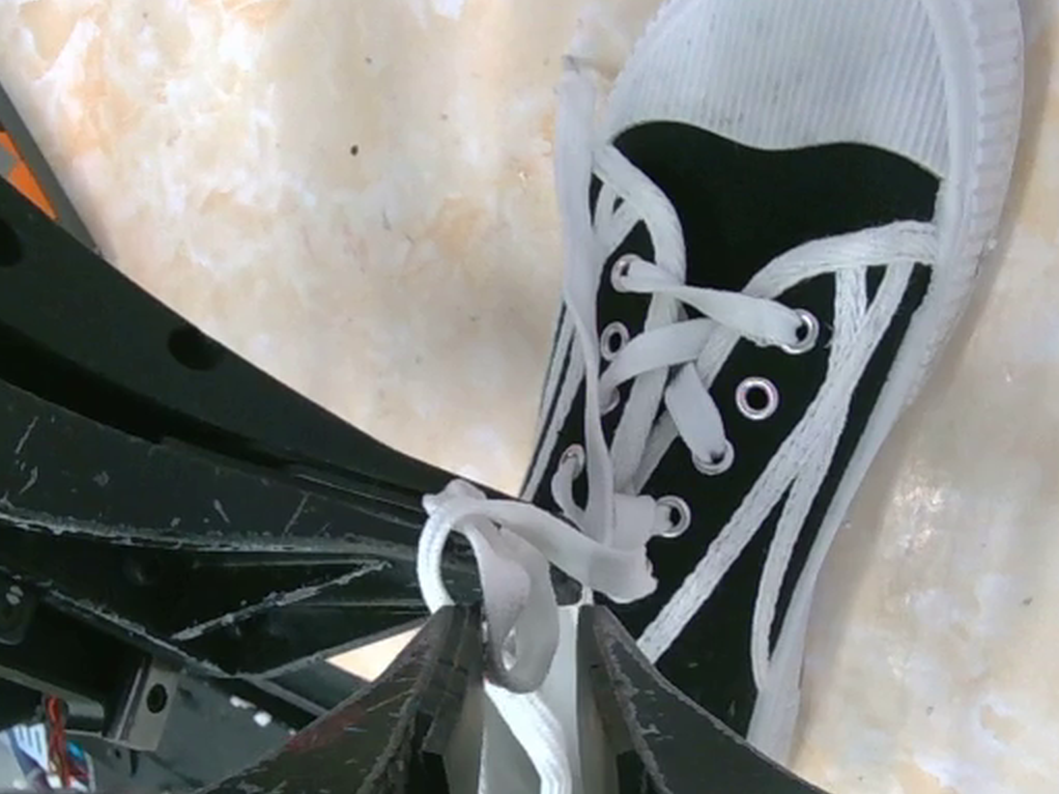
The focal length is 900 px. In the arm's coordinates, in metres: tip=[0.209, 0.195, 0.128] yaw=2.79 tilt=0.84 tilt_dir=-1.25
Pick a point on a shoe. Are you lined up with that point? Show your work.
Shoe: at (788, 175)
Where the gripper would land if it went straight down: (655, 552)
Offset right in the image ≈ 0.015 m
Offset up in the image ≈ 0.076 m
Image right, in the arm's axes = (cos(yaw), sin(yaw)) = (cos(2.79), sin(2.79)) = (-0.939, 0.344)
Image up, in the arm's axes = (-sin(yaw), cos(yaw)) = (-0.344, -0.939)
Move = offset right * image right + offset up * image up = 0.015 * (-0.939, 0.344) + 0.076 * (-0.344, -0.939) = (-0.040, -0.066) m
Target = tip + move = (0.209, 0.195) + (-0.040, -0.066) = (0.169, 0.129) m
Length of the move = sqrt((-0.040)^2 + (-0.066)^2) = 0.077 m
Lined up (within 0.02 m)? 0.077 >= 0.02, so no
